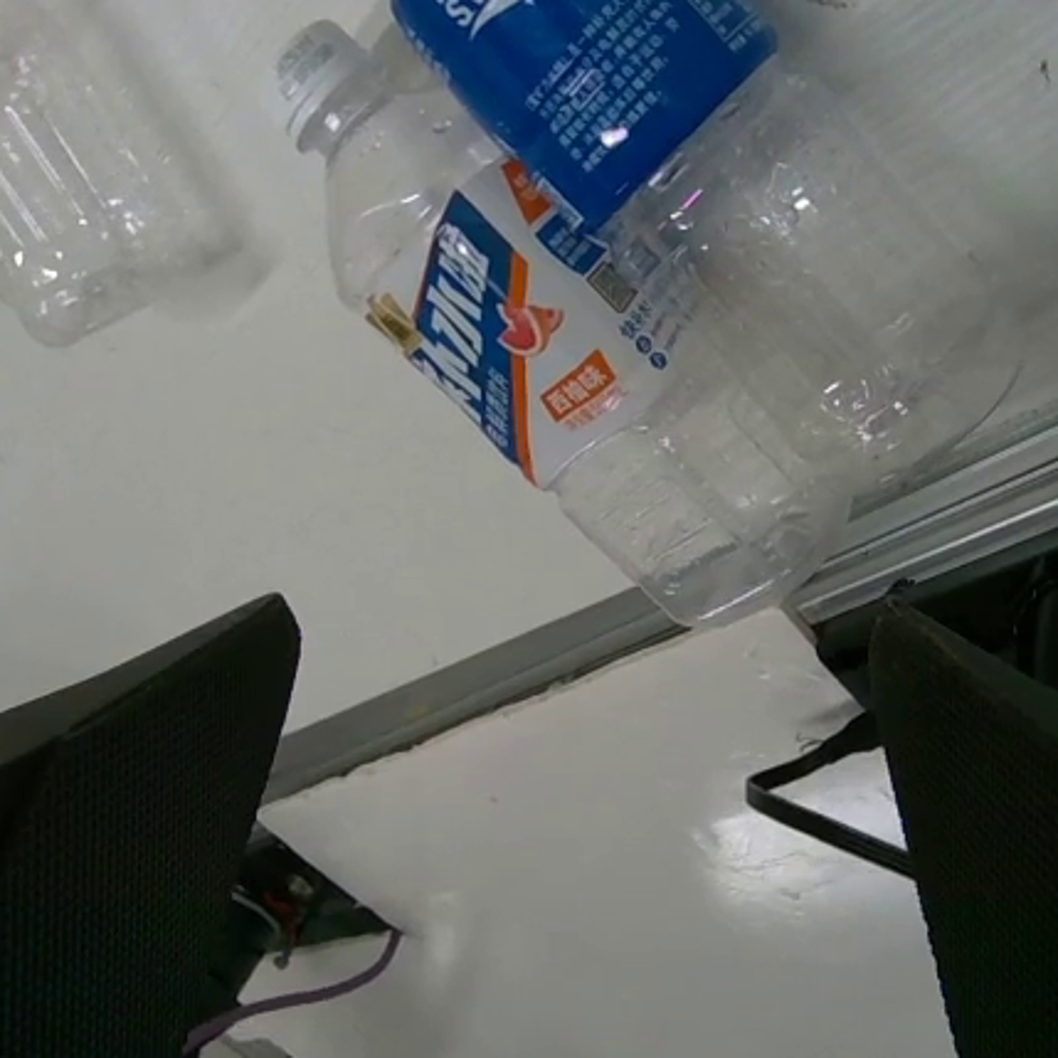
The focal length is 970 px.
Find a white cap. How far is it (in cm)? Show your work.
Position in the image: (321, 57)
Opposite edges: (279, 93), (366, 52)
Apparent size = sqrt((366 - 279)^2 + (93 - 52)^2) = 96 px
Real size: about 2.5 cm
Distance = focal length * real size / apparent size = 970 * 2.5 / 96 = 25.3 cm
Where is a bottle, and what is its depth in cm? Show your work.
Position in the image: (585, 371)
Opposite edges: (279, 66), (806, 579)
Apparent size = sqrt((806 - 279)^2 + (579 - 66)^2) = 735 px
Real size: about 19.9 cm
Distance = focal length * real size / apparent size = 970 * 19.9 / 735 = 26.3 cm
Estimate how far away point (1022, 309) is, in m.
0.265
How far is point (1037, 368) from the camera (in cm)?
27.3
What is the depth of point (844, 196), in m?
0.263
